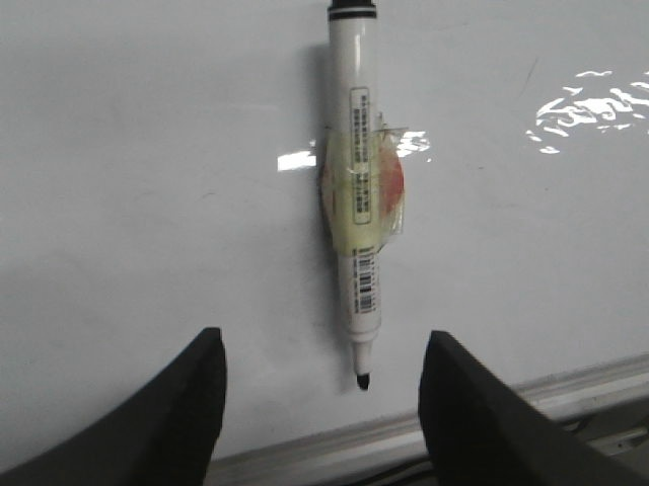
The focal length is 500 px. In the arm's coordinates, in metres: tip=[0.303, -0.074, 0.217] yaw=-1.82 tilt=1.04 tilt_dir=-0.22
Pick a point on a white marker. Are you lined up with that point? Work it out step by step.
White marker: at (352, 17)
Going straight down, the gripper lands at: (324, 479)
Gap right in the picture ≈ 0.008 m
Gap up in the picture ≈ 0.098 m
Picture right, in the arm's axes = (cos(yaw), sin(yaw)) = (cos(-1.82), sin(-1.82)) = (-0.247, -0.969)
Picture up, in the arm's axes = (-sin(yaw), cos(yaw)) = (0.969, -0.247)
Move = gap right × picture right + gap up × picture up = 0.008 × (-0.247, -0.969) + 0.098 × (0.969, -0.247) = (0.093, -0.032) m
Target = tip + move = (0.303, -0.074) + (0.093, -0.032) = (0.396, -0.106) m
Distance to move = √(0.093² + (-0.032)²) = 0.098 m
Lined up (within 0.02 m)? 0.098 ≥ 0.02, so no
